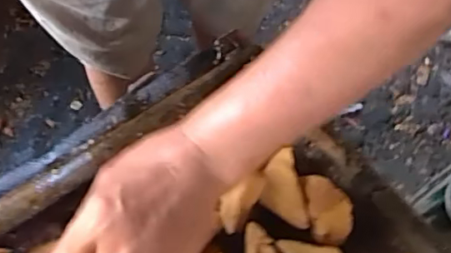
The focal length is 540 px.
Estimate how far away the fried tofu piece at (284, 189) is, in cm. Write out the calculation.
Endpoints: (282, 149), (303, 231)
Actual size ≈ 7.3 cm
Size in the image = √((303 - 282)² + (231 - 149)²) = 85 px
Distance from the camera = focal length × actual size / size in the image = 540 × 7.3 / 85 = 46.4 cm
